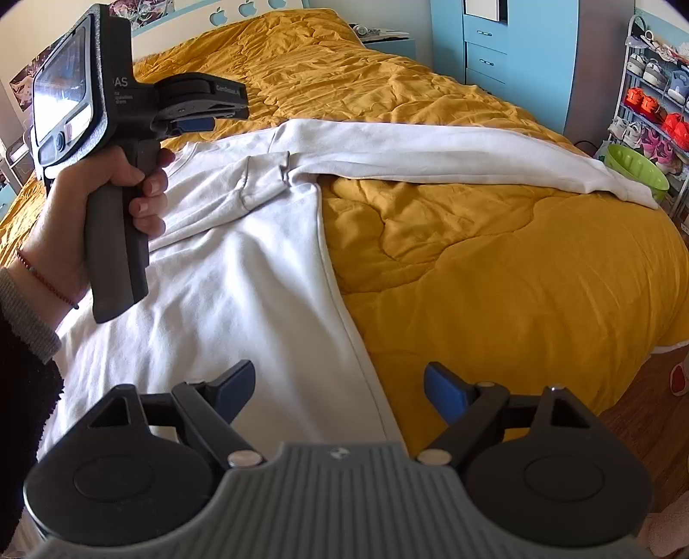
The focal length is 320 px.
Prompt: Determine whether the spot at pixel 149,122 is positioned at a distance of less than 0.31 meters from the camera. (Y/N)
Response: Y

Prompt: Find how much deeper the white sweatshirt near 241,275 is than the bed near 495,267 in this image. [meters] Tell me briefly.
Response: I'd say 0.044 meters.

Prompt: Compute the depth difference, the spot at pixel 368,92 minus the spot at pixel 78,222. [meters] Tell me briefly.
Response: Roughly 0.409 meters.

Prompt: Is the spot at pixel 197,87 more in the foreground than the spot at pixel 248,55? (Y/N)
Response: Y

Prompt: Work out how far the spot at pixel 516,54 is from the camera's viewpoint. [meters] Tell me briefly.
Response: It's 1.071 meters away.

